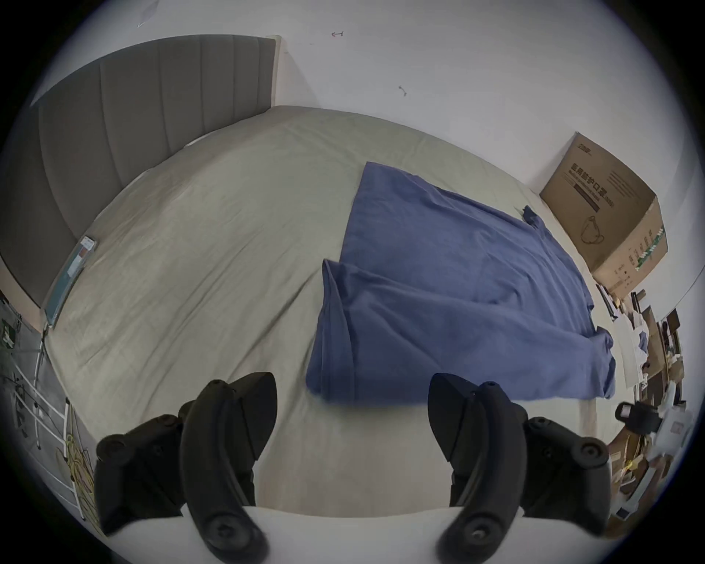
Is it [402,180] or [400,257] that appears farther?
[402,180]

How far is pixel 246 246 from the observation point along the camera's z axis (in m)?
0.205

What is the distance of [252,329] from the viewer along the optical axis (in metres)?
0.158

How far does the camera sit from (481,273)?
0.831 ft

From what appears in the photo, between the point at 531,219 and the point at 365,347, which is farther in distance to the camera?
the point at 531,219

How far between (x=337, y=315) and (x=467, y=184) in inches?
19.39

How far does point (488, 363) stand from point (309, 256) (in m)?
0.219

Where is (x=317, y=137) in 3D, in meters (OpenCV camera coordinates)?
(-0.087, -0.362, 0.434)

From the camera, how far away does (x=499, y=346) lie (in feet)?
0.616

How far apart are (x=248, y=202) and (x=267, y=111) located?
0.729 meters

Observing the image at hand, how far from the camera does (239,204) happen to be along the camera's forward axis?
24.3cm

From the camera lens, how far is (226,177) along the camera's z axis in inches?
10.92

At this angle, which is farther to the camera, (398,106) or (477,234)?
(398,106)

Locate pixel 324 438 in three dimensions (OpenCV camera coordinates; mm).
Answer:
(-20, 111, 122)

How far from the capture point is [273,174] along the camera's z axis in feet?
0.975

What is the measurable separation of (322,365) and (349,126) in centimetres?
68.8

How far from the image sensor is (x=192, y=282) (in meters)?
0.168

